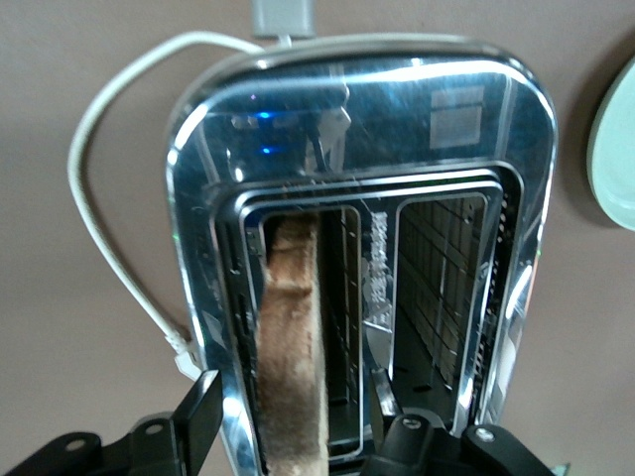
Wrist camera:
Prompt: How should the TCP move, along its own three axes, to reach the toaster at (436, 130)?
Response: About 50 mm to the right, 103 mm up and 23 mm back.

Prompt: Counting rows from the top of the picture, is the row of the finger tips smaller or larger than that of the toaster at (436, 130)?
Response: The row number is larger for the finger tips.

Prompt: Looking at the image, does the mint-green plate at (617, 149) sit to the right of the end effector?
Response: yes

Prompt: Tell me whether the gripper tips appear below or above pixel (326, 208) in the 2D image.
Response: The gripper tips appear below pixel (326, 208) in the 2D image.

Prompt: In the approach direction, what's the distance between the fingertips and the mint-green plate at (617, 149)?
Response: The mint-green plate at (617, 149): 195 mm.

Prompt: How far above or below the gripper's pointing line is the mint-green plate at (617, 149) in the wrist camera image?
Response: Offset is 130 mm up.

